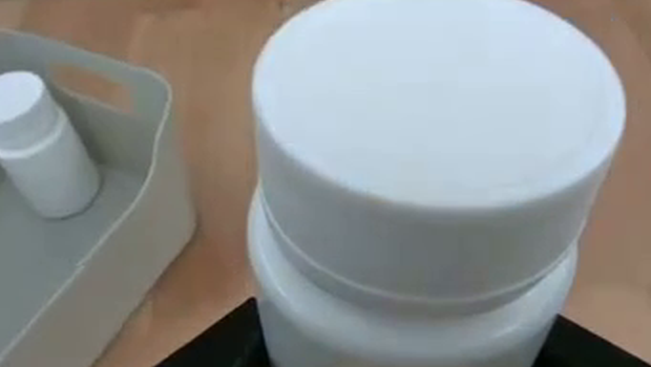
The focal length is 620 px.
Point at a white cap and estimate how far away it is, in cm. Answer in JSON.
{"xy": [440, 96], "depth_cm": 5.9}
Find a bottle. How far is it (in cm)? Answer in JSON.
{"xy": [31, 138], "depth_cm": 28.8}
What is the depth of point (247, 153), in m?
0.350
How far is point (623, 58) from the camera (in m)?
0.368
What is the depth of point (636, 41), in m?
0.377
